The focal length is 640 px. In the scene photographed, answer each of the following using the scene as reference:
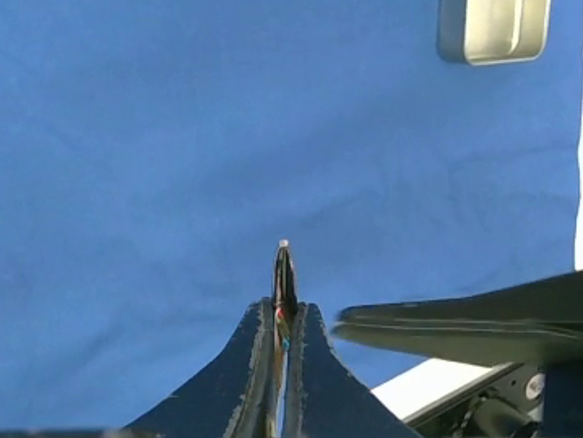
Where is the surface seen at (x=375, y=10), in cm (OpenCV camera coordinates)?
(5.9, -14.4, 44.5)

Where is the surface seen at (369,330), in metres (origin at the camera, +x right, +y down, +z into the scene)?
(0.024, 0.034, 0.196)

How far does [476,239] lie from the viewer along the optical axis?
56.1 cm

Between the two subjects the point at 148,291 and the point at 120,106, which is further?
the point at 148,291

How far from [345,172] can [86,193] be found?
18.3 centimetres

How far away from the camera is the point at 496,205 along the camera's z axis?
56.1cm

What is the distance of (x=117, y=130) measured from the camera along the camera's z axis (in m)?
0.377

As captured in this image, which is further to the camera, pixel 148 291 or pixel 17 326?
pixel 148 291

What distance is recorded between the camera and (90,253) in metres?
0.387

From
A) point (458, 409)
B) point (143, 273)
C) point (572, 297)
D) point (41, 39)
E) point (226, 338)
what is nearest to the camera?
point (572, 297)

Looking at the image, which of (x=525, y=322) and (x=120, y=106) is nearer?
(x=525, y=322)

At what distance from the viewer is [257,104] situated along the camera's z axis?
41.8cm

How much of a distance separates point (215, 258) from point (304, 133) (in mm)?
105

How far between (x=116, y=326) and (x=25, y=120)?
0.455ft

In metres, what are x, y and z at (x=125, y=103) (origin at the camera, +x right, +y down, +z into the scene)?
(-0.096, -0.067, 0.375)

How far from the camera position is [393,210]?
1.646 feet

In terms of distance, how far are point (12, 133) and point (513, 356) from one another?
0.281 metres

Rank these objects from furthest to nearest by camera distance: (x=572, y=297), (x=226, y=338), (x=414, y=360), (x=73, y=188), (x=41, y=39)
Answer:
(x=414, y=360), (x=226, y=338), (x=73, y=188), (x=41, y=39), (x=572, y=297)

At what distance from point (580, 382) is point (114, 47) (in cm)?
29.4

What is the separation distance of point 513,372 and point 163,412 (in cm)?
63.4

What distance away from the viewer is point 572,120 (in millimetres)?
586

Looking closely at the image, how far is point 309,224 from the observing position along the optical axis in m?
0.464

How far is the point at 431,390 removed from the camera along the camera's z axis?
1.959 feet
